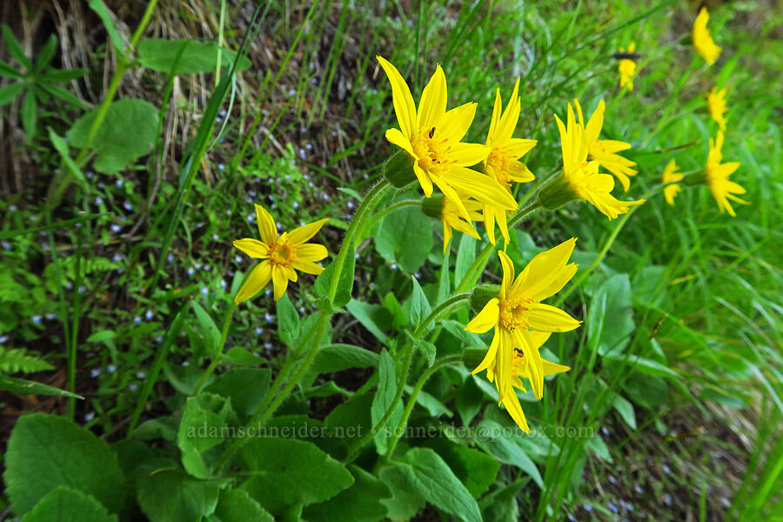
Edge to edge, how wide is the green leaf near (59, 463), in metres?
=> 0.05 m
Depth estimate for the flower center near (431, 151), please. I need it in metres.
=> 0.22 m
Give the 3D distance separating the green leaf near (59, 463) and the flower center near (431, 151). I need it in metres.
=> 0.20 m
